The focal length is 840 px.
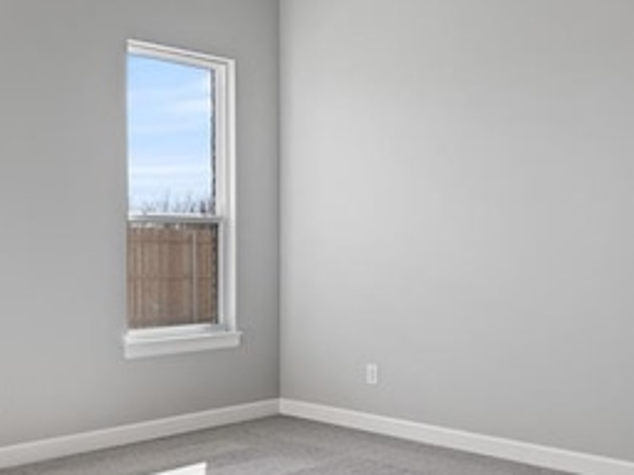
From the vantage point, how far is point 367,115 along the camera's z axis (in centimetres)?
529

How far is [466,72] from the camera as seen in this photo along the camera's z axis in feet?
16.0

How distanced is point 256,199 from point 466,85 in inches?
59.6

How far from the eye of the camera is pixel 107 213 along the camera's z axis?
4.63 m

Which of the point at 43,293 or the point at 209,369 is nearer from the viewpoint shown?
the point at 43,293

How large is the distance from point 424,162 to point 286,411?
6.25 ft

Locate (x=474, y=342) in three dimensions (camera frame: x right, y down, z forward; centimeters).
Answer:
(83, 58, 481)

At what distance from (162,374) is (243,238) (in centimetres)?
108

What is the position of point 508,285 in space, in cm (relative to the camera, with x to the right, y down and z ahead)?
(99, 26, 469)

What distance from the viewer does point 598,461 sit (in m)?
4.36

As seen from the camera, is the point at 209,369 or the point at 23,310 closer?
the point at 23,310

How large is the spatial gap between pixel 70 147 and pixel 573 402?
2.90 metres

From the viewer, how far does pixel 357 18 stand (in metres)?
5.33

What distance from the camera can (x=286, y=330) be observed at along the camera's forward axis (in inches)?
223

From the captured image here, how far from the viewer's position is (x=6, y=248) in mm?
4118

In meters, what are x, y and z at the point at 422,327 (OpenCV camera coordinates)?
(0.58, 0.52, 5.02)

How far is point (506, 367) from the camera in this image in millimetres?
4692

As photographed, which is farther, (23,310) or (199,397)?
(199,397)

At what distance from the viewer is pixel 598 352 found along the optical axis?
439 centimetres

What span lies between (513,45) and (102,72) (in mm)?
2211

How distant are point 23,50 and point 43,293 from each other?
1273 mm
